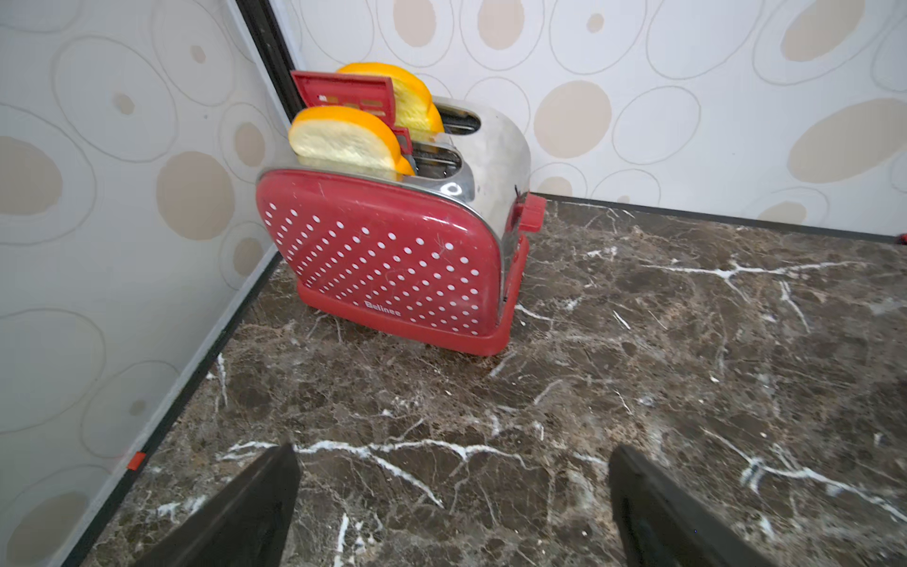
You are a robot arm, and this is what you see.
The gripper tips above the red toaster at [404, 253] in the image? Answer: no
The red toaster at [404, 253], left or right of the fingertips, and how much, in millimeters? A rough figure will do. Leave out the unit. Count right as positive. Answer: -38
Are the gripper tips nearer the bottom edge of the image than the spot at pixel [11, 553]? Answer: no
